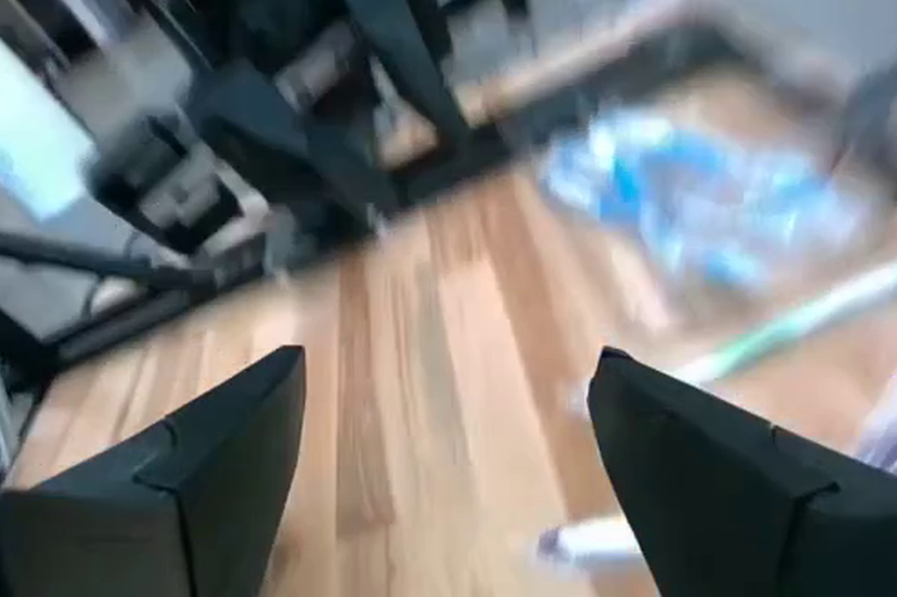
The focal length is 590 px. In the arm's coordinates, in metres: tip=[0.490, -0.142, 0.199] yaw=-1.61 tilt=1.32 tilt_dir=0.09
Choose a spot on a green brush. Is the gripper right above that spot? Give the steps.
Green brush: pixel (813, 322)
Where the gripper would land: below the image
Gap right in the image ≈ 0.126 m
Gap up in the image ≈ 0.145 m
Image right, in the arm's axes = (cos(yaw), sin(yaw)) = (cos(-1.61), sin(-1.61)) = (-0.039, -0.999)
Image up, in the arm's axes = (-sin(yaw), cos(yaw)) = (0.999, -0.039)
Move = gap right × image right + gap up × image up = 0.126 × (-0.039, -0.999) + 0.145 × (0.999, -0.039) = (0.140, -0.132) m
New position = tip + move = (0.490, -0.142) + (0.140, -0.132) = (0.630, -0.274) m
Distance to move = √(0.140² + (-0.132)²) = 0.192 m
Lined up (within 0.02 m)? 0.192 ≥ 0.02, so no
